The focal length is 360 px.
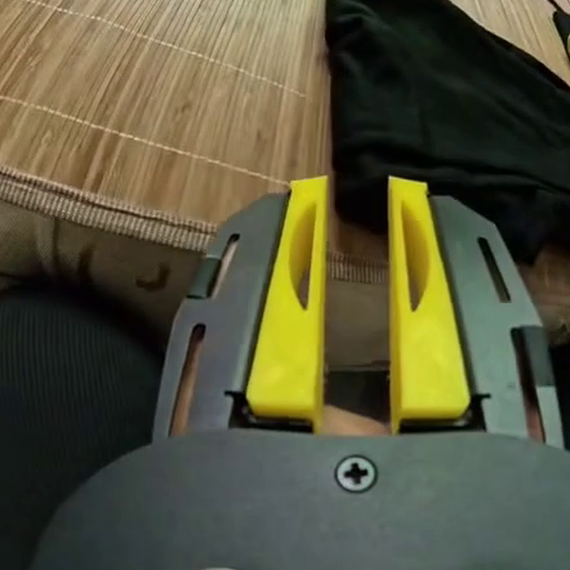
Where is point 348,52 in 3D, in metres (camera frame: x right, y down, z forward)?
(0.048, -0.191, 0.255)

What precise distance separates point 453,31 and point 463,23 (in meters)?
0.027

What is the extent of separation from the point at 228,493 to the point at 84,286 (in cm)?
21.6

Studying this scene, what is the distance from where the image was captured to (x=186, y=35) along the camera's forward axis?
0.226 meters

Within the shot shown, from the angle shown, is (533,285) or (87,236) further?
(533,285)

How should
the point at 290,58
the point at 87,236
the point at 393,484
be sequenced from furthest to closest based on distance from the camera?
the point at 290,58
the point at 87,236
the point at 393,484

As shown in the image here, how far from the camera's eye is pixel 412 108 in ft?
0.885

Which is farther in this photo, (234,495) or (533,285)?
(533,285)

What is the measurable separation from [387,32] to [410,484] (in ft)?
1.127

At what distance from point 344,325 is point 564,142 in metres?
0.414

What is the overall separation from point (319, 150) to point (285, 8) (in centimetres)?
15.0

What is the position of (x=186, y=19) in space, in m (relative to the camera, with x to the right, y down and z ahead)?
(-0.086, -0.194, 0.227)

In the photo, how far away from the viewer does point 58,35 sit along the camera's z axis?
7.44 inches

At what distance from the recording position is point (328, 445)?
0.191ft

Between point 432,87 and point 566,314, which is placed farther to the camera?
point 566,314

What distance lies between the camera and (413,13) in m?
0.293

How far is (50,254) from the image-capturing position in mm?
205

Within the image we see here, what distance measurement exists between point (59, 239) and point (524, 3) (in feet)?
3.057

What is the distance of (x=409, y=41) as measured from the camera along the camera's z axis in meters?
0.289

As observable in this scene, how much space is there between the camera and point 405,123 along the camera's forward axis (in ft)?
0.861

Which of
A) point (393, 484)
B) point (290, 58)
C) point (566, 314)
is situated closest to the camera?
point (393, 484)

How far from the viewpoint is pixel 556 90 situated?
0.378 metres

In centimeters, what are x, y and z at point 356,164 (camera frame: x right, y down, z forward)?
(4.8, -8.3, 23.8)
